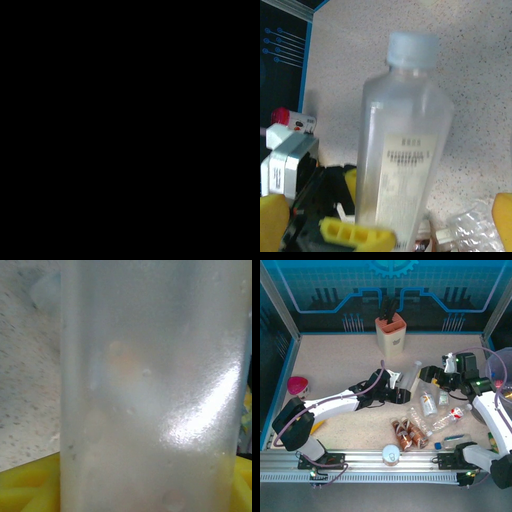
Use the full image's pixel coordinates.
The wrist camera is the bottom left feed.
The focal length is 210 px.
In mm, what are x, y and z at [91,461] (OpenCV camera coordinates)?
(-9, 20, 55)

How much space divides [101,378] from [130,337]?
0.044ft

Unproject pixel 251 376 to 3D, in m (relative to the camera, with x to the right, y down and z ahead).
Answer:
(0.361, -0.028, 0.562)

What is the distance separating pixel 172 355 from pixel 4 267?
0.781 feet

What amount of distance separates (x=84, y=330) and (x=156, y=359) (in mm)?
21

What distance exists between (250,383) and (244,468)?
603 mm

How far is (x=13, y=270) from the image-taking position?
220 millimetres

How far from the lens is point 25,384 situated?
0.203 meters

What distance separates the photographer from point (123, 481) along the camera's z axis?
55 mm

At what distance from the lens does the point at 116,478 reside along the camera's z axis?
55mm

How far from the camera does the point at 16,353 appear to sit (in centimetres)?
20.4

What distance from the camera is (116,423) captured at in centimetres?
5.5

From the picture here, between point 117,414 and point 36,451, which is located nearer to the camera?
point 117,414

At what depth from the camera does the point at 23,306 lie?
218 mm

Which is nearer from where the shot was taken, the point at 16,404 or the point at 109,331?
the point at 109,331

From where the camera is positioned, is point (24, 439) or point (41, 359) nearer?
point (24, 439)

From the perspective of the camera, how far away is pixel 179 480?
5.5 centimetres

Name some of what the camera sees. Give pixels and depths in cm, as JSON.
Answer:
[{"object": "bottle", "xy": [155, 391], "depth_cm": 5.5}]
